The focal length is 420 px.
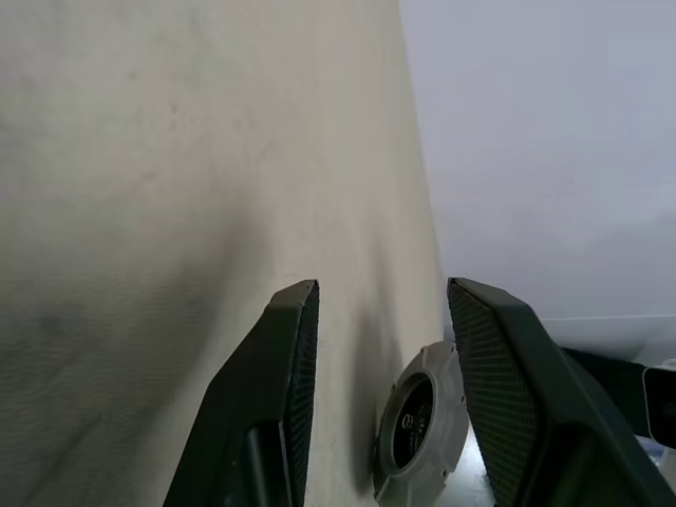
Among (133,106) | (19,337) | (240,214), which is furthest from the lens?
(240,214)

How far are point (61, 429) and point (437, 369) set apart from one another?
16.9 centimetres

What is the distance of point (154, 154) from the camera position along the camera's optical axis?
8.9cm

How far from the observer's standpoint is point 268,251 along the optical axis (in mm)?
132

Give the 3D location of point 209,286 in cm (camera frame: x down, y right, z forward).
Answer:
(0.7, -3.1, 10.1)

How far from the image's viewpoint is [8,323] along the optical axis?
0.061 meters

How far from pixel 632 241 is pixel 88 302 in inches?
37.99

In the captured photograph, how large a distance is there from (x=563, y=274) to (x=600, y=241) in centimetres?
9.6

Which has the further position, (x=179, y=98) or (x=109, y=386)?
(x=179, y=98)

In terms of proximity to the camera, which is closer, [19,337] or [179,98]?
[19,337]

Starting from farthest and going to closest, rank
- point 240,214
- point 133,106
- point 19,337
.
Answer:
1. point 240,214
2. point 133,106
3. point 19,337

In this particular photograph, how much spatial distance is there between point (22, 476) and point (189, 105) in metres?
0.082

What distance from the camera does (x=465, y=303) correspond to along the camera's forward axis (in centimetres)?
9.4

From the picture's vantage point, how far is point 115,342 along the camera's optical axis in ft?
0.247

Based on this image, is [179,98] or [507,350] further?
[179,98]

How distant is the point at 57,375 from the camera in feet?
0.217

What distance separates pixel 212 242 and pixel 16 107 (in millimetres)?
49

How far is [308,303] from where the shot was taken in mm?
86

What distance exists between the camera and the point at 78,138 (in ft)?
0.238

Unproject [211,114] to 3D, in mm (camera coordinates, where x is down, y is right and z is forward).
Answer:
(-38, -34, 111)

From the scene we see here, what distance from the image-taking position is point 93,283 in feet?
0.239

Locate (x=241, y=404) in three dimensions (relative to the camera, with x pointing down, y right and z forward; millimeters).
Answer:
(23, -15, 63)

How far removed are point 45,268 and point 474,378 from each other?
8.2 cm
